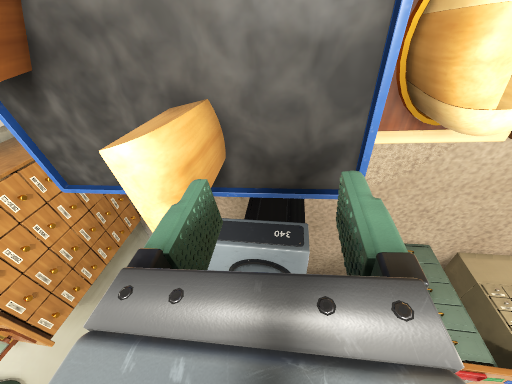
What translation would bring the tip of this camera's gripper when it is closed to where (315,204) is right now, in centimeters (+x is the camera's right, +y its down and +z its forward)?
(42.2, 8.6, 143.5)

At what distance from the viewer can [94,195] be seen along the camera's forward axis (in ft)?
3.49

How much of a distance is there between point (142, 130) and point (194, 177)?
0.183ft

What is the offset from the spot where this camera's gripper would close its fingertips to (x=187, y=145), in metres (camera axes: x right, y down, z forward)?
(-0.070, -0.045, 0.056)

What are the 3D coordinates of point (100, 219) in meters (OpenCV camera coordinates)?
(-0.794, 0.140, 1.099)

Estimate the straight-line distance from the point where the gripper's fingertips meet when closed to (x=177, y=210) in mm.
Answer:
55

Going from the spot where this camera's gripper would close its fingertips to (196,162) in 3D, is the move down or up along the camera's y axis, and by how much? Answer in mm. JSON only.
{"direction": "up", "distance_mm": 32}

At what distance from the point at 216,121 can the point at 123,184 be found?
118 mm

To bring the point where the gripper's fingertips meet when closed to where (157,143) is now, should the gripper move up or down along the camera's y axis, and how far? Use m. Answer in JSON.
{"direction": "up", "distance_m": 0.042}

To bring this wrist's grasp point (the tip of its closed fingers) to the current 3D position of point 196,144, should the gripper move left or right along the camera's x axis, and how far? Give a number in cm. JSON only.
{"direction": "left", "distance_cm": 6.5}

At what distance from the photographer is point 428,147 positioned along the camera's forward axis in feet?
3.88

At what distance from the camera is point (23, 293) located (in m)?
0.79

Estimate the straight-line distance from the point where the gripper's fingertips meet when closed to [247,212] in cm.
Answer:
81.1

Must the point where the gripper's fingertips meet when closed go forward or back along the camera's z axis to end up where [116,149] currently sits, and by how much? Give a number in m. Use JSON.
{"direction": "forward", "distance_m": 0.021}

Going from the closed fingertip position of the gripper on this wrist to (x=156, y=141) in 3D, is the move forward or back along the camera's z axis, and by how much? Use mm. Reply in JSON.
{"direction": "forward", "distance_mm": 32}

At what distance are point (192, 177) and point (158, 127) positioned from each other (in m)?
0.05

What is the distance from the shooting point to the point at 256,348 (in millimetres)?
52

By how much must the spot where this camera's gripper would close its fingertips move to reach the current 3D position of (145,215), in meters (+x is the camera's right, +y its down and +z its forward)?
(-0.109, 0.016, 0.060)

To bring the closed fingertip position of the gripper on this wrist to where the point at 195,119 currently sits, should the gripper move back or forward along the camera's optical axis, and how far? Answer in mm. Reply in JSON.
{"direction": "forward", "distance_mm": 72}

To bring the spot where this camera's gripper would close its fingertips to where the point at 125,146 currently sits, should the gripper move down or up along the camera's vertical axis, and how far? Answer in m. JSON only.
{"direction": "up", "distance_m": 0.037}
